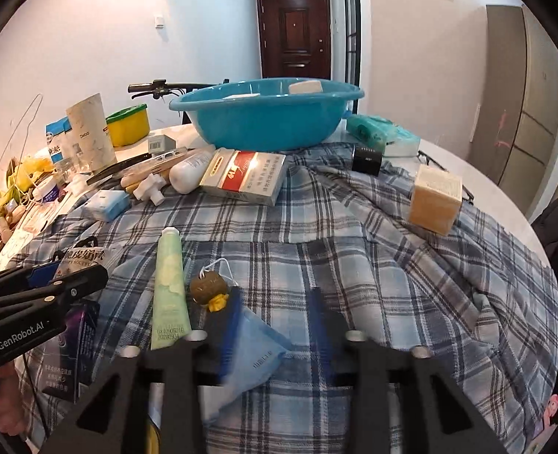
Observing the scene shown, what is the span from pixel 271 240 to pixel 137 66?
126.1cm

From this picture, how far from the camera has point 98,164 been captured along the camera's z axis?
1.123ft

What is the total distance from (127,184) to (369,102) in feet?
4.917

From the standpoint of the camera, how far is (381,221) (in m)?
0.209

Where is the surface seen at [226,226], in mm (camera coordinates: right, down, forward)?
(-51, -1, 217)

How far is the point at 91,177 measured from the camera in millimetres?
316

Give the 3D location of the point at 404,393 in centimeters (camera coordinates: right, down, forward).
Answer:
(4.3, 5.6, 5.2)

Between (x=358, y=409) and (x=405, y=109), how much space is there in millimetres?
1682

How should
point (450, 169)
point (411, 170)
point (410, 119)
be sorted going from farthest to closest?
point (410, 119) > point (450, 169) > point (411, 170)

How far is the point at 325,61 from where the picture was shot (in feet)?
9.946

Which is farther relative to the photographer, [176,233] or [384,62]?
[384,62]

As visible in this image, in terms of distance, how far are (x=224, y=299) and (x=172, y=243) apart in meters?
0.071

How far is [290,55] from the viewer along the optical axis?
3036 mm

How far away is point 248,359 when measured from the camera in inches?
4.24

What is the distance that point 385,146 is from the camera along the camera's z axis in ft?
1.058

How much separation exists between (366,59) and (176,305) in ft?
5.479

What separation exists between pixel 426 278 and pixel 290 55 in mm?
4123

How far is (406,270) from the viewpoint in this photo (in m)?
0.171

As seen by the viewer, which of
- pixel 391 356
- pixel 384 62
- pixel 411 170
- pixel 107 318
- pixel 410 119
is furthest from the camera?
pixel 410 119

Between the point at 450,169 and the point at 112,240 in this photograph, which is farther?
the point at 450,169

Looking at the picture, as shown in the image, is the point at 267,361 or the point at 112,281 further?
the point at 112,281

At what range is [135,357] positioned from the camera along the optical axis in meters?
0.058

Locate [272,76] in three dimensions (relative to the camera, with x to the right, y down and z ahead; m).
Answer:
(-0.090, -2.640, 3.332)
